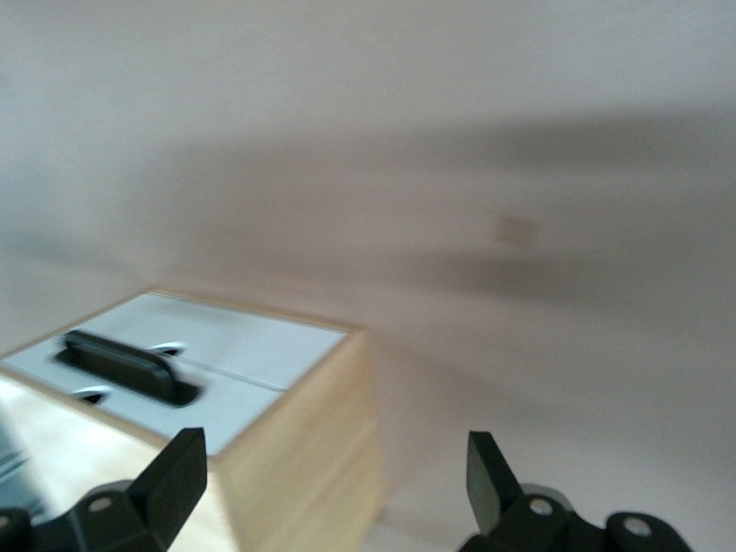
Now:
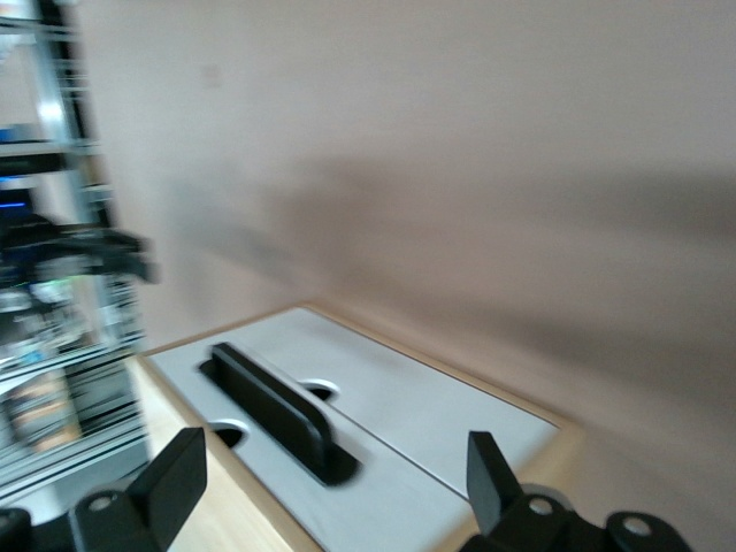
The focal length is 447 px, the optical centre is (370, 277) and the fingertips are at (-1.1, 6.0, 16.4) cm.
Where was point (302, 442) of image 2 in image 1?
[154, 384]
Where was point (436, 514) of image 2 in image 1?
[259, 403]
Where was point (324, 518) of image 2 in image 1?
[175, 425]
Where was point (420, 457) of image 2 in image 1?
[249, 373]
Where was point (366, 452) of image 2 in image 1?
[206, 380]
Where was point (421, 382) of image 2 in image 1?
[251, 327]
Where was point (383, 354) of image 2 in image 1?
[221, 314]
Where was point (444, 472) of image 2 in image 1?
[265, 378]
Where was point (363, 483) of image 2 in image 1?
[204, 398]
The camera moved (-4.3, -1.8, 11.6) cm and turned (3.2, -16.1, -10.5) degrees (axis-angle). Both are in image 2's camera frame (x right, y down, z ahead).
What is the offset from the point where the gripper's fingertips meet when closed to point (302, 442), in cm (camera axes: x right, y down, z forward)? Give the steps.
Match in image 1: (154, 384)
Lens distortion: small
With the camera's turn undone = (154, 384) rotated by (-3.2, 16.1, 10.5) degrees = (275, 372)
Shift in y = 372 − 442 = -70 px
Pixels from centre = 372 − 277 = 95 px
Depth = (focal length × move down − pixels from centre × move ahead) / shift = (447 × (-1.8) − 95 × 11.6) / (-70) = (-804.6 − 1102) / (-70) = -1906.6 / (-70) = 27.2 cm
Right of the camera = (x − centre x) × depth / focal length = (302 − 370) × 27.2 / 447 = -4.1 cm
Down from the camera = (y − centre y) × depth / focal length = (442 − 277) × 27.2 / 447 = 10.0 cm
From the fingertips = (right, down, depth) − fingertips = (-4.1, 10.0, 27.2) − (-1.1, 6.0, 16.4) = (-3.0, 4.0, 10.8) cm
Between the fingers? no
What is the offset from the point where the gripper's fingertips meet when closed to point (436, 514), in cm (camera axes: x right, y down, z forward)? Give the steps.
Match in image 1: (259, 403)
Lens distortion: small
With the camera's turn undone = (259, 403) rotated by (-3.2, 16.1, 10.5) degrees = (363, 415)
Shift in y = 415 − 514 = -99 px
Pixels from centre = 415 − 277 = 138 px
Depth = (focal length × move down − pixels from centre × move ahead) / shift = (447 × (-1.8) − 138 × 11.6) / (-99) = (-804.6 − 1600.8) / (-99) = -2405.4 / (-99) = 24.3 cm
Right of the camera ≈ 3.6 cm
Down from the camera ≈ 13.1 cm
From the fingertips = (right, down, depth) − fingertips = (3.6, 13.1, 24.3) − (-1.1, 6.0, 16.4) = (4.7, 7.1, 7.9) cm
Between the fingers? no
